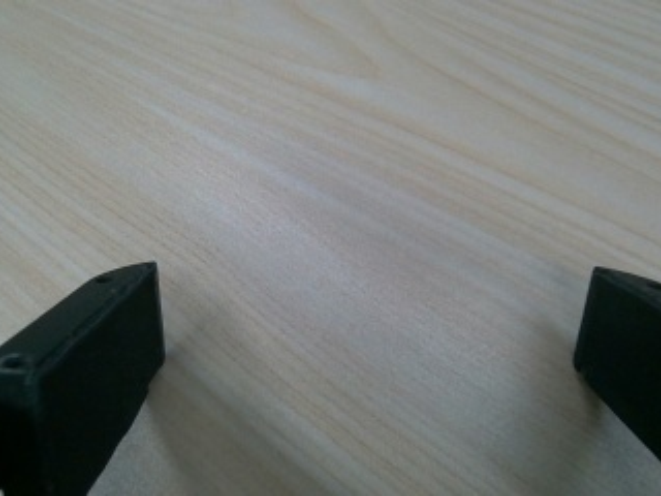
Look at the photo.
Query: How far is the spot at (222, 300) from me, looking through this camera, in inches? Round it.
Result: 4 in.
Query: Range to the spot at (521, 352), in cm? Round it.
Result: 10 cm.
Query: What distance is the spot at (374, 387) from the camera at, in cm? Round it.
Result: 10 cm.
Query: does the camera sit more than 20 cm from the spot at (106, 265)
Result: No.
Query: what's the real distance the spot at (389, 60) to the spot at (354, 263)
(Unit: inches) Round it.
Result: 3 in.
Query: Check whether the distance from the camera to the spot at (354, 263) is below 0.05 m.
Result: No.
